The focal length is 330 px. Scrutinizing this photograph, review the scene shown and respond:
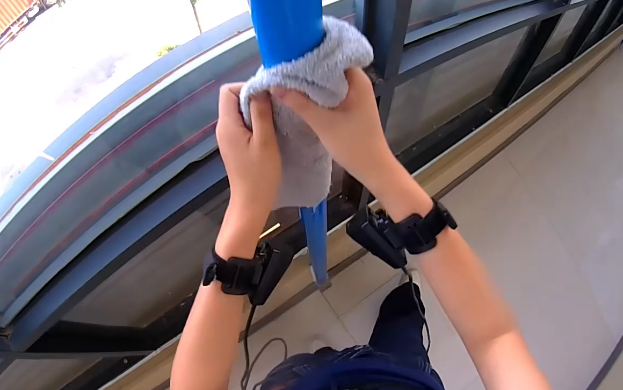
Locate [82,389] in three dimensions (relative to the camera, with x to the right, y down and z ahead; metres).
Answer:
(-0.835, 0.671, 0.831)

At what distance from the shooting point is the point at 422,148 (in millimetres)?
1123

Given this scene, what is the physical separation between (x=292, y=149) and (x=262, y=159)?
1.57 inches

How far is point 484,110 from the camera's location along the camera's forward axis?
3.905ft

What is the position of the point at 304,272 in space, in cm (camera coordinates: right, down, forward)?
(-2.3, 27.0, 113.4)

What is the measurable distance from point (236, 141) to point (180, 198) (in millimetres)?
226

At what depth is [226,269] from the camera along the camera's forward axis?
285 millimetres

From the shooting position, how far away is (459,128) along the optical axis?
116.8cm

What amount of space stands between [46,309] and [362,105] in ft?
1.842

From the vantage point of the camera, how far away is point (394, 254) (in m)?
0.325

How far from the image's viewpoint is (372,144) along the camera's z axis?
252mm

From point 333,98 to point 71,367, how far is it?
3.972ft

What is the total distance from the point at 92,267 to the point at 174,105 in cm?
28.6

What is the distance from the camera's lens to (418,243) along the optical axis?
0.912 feet

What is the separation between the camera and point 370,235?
32.0 cm

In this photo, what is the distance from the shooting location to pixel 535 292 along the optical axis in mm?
1461

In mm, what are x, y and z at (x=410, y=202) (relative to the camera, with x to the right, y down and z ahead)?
(83, 5, 273)
